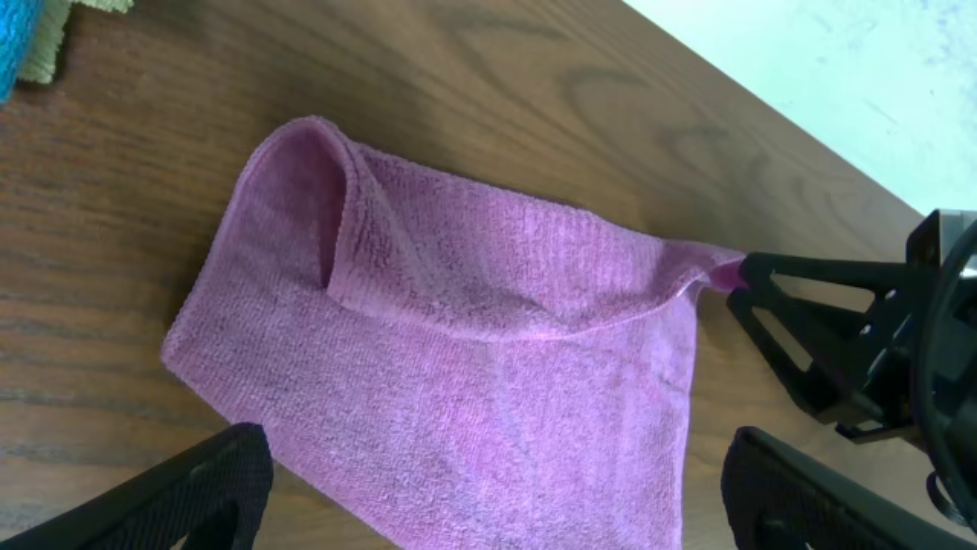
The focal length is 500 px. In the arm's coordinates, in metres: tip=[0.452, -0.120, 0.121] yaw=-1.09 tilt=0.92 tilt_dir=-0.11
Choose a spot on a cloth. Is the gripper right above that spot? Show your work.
Cloth: pixel (438, 326)
Going straight down, the gripper lands at: (305, 428)
Gap right in the picture ≈ 0.050 m
Gap up in the picture ≈ 0.044 m
Picture right, in the arm's axes = (cos(yaw), sin(yaw)) = (cos(-1.09), sin(-1.09)) = (0.462, -0.887)
Picture up, in the arm's axes = (-sin(yaw), cos(yaw)) = (0.887, 0.462)
Move = gap right × picture right + gap up × picture up = 0.050 × (0.462, -0.887) + 0.044 × (0.887, 0.462) = (0.062, -0.024) m
Goal = tip + move = (0.452, -0.120) + (0.062, -0.024) = (0.514, -0.144) m
Length of the move = √(0.062² + (-0.024)²) = 0.066 m
Lined up (within 0.02 m)? 0.066 ≥ 0.02, so no
